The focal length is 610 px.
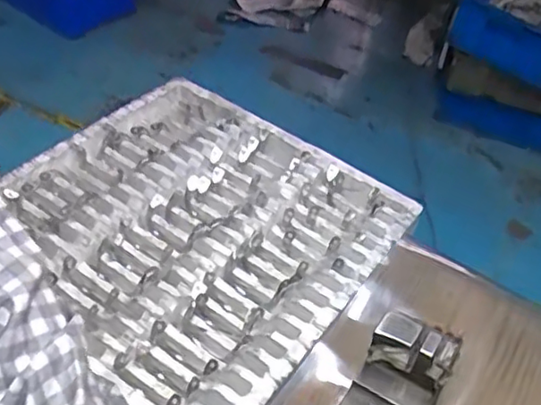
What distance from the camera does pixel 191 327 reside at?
0.83 metres

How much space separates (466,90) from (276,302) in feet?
5.05

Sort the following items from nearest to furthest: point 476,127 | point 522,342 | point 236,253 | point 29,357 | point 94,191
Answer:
point 29,357
point 522,342
point 236,253
point 94,191
point 476,127

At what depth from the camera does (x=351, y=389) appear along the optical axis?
1.554 feet

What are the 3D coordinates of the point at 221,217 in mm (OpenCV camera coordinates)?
(-76, 24, 952)

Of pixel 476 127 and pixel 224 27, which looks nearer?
pixel 476 127

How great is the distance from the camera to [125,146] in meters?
1.07

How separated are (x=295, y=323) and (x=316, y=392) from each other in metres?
0.32

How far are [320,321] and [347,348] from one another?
0.30m

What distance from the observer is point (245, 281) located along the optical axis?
90.1 cm

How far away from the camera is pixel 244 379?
749 millimetres

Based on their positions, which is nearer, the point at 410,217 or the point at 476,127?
the point at 410,217

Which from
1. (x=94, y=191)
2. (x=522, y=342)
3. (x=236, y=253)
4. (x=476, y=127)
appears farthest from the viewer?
(x=476, y=127)

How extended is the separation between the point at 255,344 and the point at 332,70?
1.76m

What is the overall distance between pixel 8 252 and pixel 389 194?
0.72 metres

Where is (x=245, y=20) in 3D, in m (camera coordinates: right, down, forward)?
(-0.098, -0.727, 2.458)

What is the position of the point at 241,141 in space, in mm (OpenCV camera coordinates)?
(-50, -106, 1075)

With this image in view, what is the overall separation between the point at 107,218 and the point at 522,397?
2.080ft

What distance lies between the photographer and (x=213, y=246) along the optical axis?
0.90m

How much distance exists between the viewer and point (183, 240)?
3.030 feet

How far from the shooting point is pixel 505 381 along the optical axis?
0.51 metres

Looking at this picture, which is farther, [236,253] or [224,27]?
[224,27]

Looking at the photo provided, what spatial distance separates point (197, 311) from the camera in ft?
2.76
